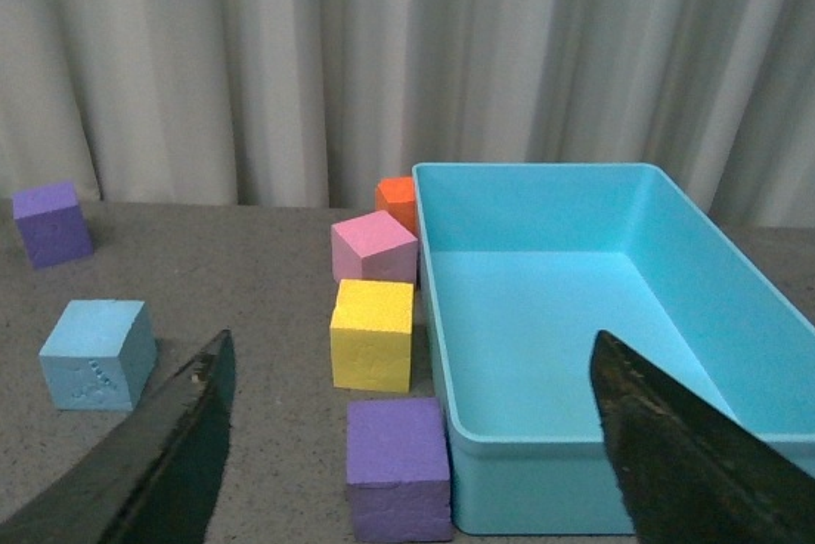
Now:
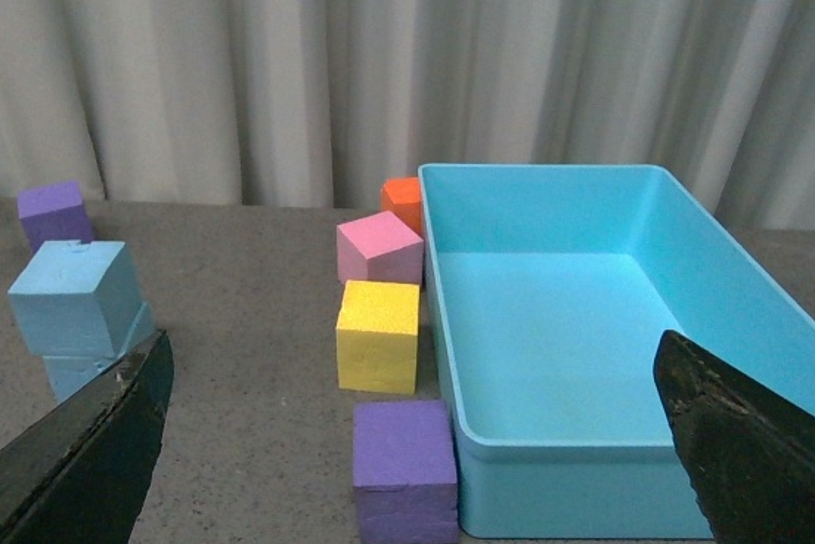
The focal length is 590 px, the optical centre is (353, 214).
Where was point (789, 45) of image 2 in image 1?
[781, 43]
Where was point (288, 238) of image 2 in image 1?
[283, 238]
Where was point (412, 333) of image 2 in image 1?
[406, 331]
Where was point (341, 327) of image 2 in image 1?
[336, 326]
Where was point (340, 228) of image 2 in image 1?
[334, 227]
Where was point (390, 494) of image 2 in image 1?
[383, 491]
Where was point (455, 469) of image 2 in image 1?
[448, 466]
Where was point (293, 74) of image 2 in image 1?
[287, 74]
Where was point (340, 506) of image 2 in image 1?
[334, 504]
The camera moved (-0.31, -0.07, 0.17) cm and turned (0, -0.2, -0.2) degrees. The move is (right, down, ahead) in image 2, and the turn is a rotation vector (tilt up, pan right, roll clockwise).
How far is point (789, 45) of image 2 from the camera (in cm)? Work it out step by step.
In image 1: (781, 43)
Lens distortion: small
Without the rotation = (781, 43) rotated by (0, 0.2, 0.2) degrees = (785, 44)
Shift in x = 785 − 789 = -4 px, too small to triangulate
Depth by eye ≈ 61.9 cm
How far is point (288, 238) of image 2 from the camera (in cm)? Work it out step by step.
In image 1: (283, 238)
Lens distortion: small
Without the rotation = (283, 238) rotated by (0, 0.2, 0.2) degrees = (285, 238)
Shift in x = 285 − 288 = -3 px, too small to triangulate
Depth by eye ≈ 65.3 cm
